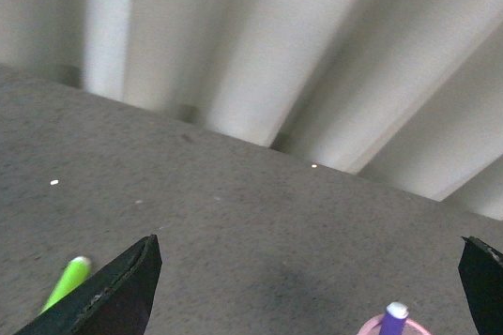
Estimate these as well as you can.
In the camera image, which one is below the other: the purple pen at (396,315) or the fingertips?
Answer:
The purple pen at (396,315).
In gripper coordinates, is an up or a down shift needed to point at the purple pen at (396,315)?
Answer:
Down.
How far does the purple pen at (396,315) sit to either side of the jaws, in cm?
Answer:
Right 8 centimetres.
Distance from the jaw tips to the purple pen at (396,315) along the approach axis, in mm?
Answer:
97 millimetres.
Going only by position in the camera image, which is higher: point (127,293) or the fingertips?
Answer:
The fingertips.
